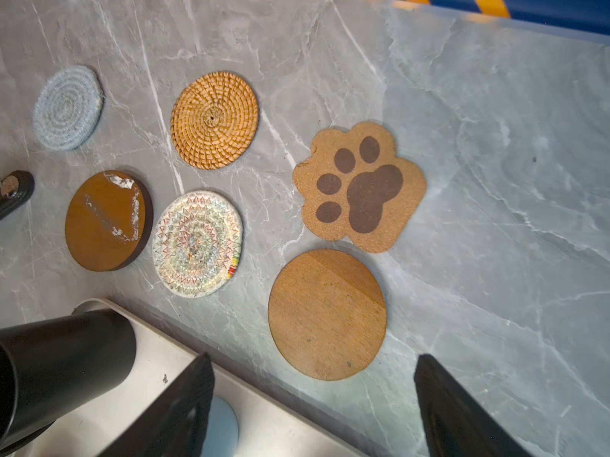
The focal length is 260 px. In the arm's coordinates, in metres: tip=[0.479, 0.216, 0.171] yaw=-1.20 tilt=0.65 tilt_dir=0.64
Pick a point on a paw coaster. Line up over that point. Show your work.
Paw coaster: at (361, 187)
Going straight down, the gripper lands at: (345, 305)
Error right in the image: about 0.017 m
Error up in the image: about 0.104 m
Image right, in the arm's axes = (cos(yaw), sin(yaw)) = (cos(-1.20), sin(-1.20)) = (0.362, -0.932)
Image up, in the arm's axes = (-sin(yaw), cos(yaw)) = (0.932, 0.362)
Move = error right * image right + error up * image up = 0.017 * (0.362, -0.932) + 0.104 * (0.932, 0.362) = (0.103, 0.022) m
Goal = tip + move = (0.479, 0.216) + (0.103, 0.022) = (0.582, 0.238) m
Distance to move = sqrt(0.103^2 + 0.022^2) = 0.105 m
Lined up before moving (within 0.02 m)? 0.105 >= 0.02, so no
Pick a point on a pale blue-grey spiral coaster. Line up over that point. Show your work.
Pale blue-grey spiral coaster: at (68, 105)
Going straight down, the gripper lands at: (345, 305)
Error right in the image: about -0.350 m
Error up in the image: about 0.223 m
Image right, in the arm's axes = (cos(yaw), sin(yaw)) = (cos(-1.20), sin(-1.20)) = (0.362, -0.932)
Image up, in the arm's axes = (-sin(yaw), cos(yaw)) = (0.932, 0.362)
Move = error right * image right + error up * image up = -0.350 * (0.362, -0.932) + 0.223 * (0.932, 0.362) = (0.081, 0.407) m
Goal = tip + move = (0.479, 0.216) + (0.081, 0.407) = (0.560, 0.623) m
Distance to move = sqrt(0.081^2 + 0.407^2) = 0.415 m
Lined up before moving (within 0.02 m)? 0.415 >= 0.02, so no
